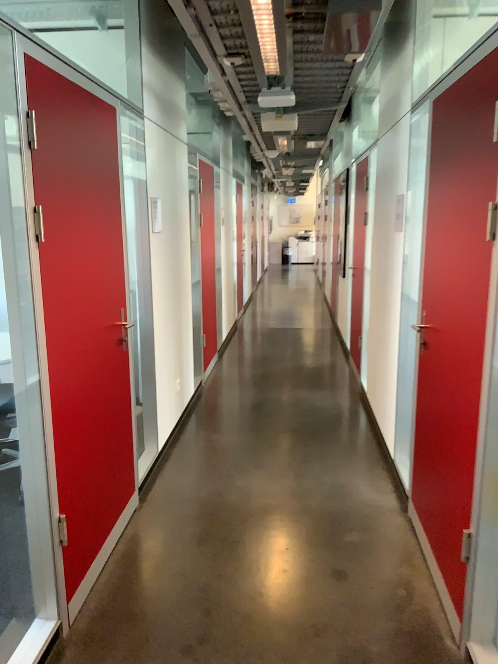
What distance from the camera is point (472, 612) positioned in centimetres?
193

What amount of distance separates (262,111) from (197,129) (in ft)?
3.72

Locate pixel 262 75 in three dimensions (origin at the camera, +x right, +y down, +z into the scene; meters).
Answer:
(0.06, -1.15, 2.54)

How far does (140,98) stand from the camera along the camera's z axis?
10.4 feet

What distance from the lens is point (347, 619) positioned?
220cm

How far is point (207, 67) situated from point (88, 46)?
1.78 m

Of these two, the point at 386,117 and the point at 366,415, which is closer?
the point at 386,117

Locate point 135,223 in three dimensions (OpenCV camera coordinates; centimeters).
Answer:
(-63, -56, 307)

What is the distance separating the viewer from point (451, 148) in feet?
7.13

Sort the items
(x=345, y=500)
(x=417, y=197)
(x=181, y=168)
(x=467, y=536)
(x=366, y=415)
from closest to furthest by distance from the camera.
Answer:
(x=467, y=536)
(x=417, y=197)
(x=345, y=500)
(x=181, y=168)
(x=366, y=415)

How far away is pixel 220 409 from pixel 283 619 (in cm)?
244

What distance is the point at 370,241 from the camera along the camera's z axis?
14.4ft

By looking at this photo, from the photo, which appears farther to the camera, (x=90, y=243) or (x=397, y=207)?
(x=397, y=207)

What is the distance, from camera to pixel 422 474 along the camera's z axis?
2639 millimetres

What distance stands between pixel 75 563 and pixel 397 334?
214 cm

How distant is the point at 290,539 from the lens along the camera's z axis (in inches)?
109

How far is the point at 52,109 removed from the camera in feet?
6.42

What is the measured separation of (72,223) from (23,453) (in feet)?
2.91

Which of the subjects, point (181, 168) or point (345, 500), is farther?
point (181, 168)

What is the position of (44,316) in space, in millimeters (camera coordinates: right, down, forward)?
(-706, -29, 1912)

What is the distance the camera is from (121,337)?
109 inches

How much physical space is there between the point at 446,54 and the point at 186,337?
2730mm

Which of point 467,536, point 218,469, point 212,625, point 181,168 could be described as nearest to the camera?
point 467,536
